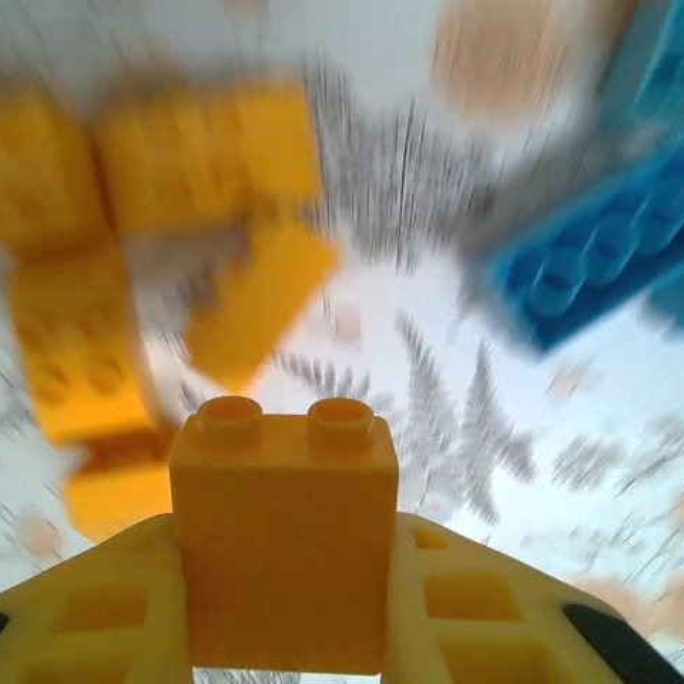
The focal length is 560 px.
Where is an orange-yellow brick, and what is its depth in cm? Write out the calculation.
Position in the image: (284, 499)
Edge pixels: (176, 532), (392, 537)
Apparent size = sqrt((392 - 176)^2 + (537 - 532)^2) = 216 px
Actual size: about 3.1 cm
Distance from the camera = focal length * actual size / apparent size = 560 * 3.1 / 216 = 8.0 cm
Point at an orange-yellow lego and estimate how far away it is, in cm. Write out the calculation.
Position in the image: (194, 160)
Edge pixels: (104, 175), (313, 140)
Apparent size = sqrt((313 - 104)^2 + (175 - 140)^2) = 212 px
Actual size: about 6.0 cm
Distance from the camera = focal length * actual size / apparent size = 560 * 6.0 / 212 = 15.8 cm
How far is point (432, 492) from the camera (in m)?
0.186
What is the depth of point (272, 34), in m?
0.162
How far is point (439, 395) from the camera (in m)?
0.180
